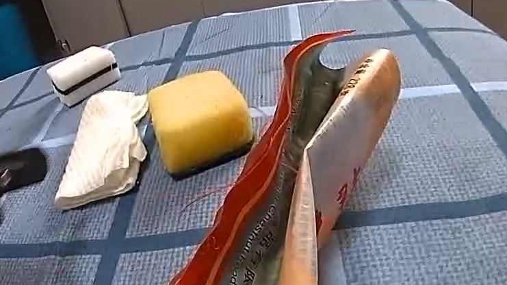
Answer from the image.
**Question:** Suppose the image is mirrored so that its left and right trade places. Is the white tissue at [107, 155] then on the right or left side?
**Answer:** Right

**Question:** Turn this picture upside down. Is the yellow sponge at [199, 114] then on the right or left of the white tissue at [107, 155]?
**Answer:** Left

